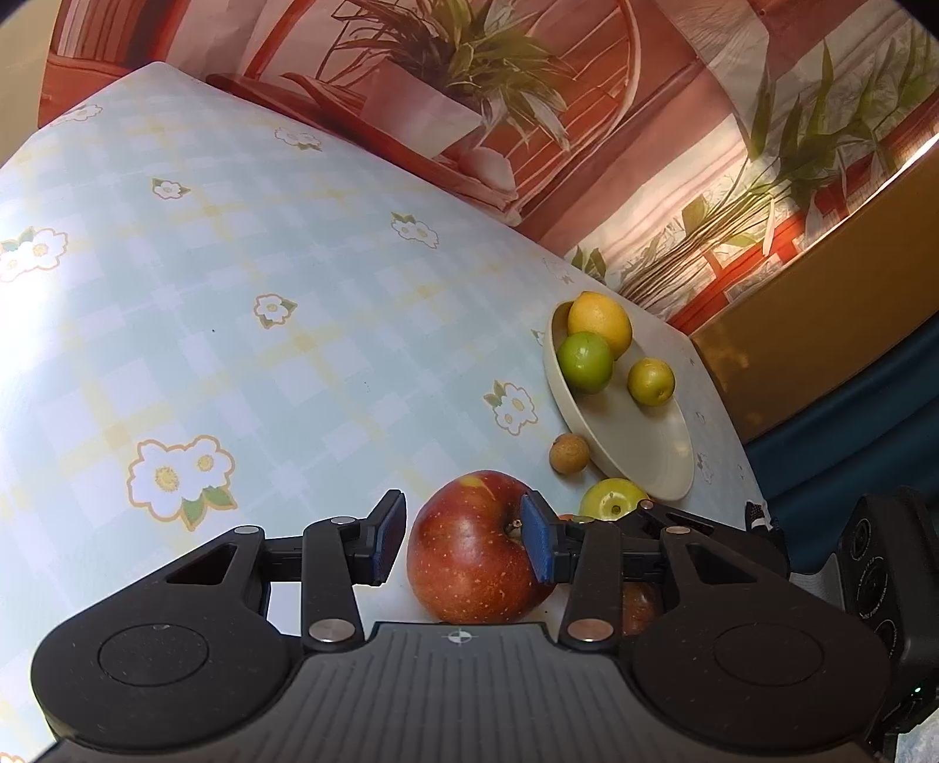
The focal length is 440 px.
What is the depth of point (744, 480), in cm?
53.3
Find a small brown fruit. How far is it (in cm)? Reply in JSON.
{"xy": [568, 453], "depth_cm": 27.0}
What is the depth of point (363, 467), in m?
0.20
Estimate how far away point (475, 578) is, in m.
0.14
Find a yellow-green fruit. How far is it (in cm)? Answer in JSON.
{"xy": [614, 498], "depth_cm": 24.7}
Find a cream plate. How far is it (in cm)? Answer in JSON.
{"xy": [640, 435], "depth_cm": 37.4}
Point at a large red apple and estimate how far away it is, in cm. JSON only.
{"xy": [476, 552], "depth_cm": 13.9}
